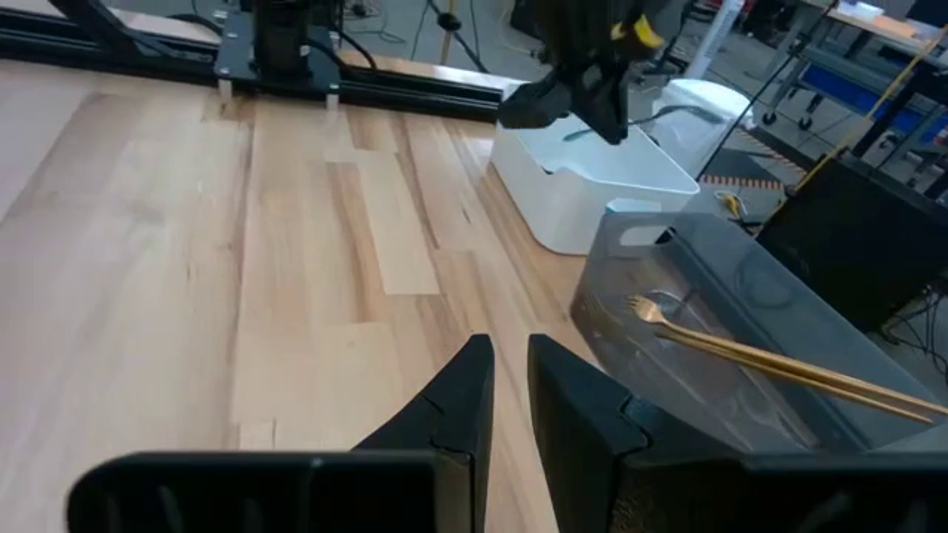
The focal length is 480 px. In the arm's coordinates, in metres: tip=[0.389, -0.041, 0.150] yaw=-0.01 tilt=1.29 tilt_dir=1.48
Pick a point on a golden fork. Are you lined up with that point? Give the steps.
Golden fork: pixel (770, 360)
Going straight down, the gripper lands: below the image
Error right in the image ≈ 0.216 m
Error up in the image ≈ 0.132 m
Image right, in the arm's axes = (cos(yaw), sin(yaw)) = (cos(-0.01), sin(-0.01)) = (1.000, -0.010)
Image up, in the arm's axes = (-sin(yaw), cos(yaw)) = (0.010, 1.000)
Move = error right × image right + error up × image up = 0.216 × (1.000, -0.010) + 0.132 × (0.010, 1.000) = (0.217, 0.130) m
Goal = tip + move = (0.389, -0.041) + (0.217, 0.130) = (0.606, 0.089) m
Length of the move = √(0.217² + 0.130²) = 0.253 m
Lined up (within 0.02 m)? 0.253 ≥ 0.02, so no
